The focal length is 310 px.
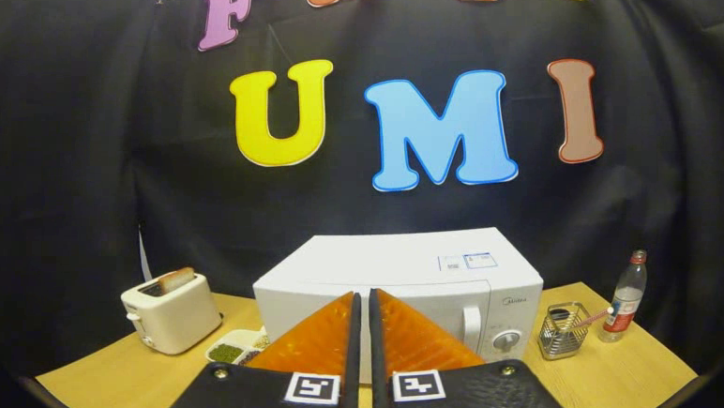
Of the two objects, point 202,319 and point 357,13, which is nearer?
point 202,319

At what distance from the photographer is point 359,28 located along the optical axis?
667 millimetres

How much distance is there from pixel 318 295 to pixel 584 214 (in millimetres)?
663

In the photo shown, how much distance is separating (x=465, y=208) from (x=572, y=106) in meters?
0.402

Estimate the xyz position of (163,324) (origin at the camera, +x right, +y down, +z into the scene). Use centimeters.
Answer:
(-36.7, 27.2, 44.6)

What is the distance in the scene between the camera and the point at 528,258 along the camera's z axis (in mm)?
667

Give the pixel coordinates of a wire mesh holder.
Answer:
(562, 329)

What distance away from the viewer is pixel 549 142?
0.614 metres

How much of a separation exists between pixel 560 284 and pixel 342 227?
599mm

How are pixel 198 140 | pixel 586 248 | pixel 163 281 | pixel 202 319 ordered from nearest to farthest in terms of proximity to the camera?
pixel 163 281 → pixel 202 319 → pixel 586 248 → pixel 198 140

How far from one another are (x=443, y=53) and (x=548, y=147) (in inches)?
14.21

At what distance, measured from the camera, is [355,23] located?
2.188 feet

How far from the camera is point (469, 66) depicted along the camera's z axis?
2.049 ft

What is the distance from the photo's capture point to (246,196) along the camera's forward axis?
0.775 m

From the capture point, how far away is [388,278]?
40.7 centimetres

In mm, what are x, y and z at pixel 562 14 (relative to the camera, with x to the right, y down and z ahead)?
(555, -570, 542)

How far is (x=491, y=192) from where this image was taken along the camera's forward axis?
0.659 metres

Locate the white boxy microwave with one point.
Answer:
(402, 270)

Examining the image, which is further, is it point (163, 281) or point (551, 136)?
point (551, 136)
